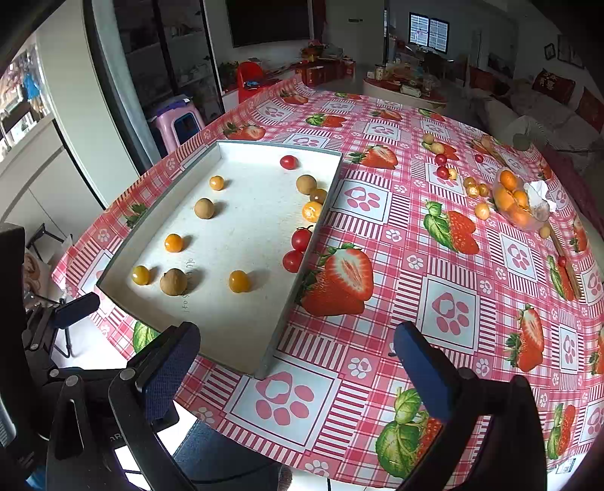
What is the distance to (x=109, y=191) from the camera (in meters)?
0.945

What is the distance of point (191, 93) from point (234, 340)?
203.9cm

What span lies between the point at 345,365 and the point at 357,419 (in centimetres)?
4.8

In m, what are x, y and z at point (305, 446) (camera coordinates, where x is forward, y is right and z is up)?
(0.134, 0.007, -0.143)

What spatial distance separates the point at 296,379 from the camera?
17.0cm

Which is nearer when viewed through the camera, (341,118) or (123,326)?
(123,326)

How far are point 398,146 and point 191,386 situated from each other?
0.471m

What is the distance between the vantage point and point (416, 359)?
7.6 centimetres

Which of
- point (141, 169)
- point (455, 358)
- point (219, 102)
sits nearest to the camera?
point (455, 358)

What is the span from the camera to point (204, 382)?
16.7 cm

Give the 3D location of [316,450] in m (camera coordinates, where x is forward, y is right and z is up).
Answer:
(0.132, 0.016, -0.147)

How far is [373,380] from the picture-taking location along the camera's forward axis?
0.164m

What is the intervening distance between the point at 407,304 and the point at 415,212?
0.133 meters

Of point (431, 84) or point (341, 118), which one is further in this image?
point (431, 84)

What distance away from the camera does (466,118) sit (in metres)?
1.873

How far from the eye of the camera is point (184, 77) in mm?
1260

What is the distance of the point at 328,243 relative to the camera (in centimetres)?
24.6
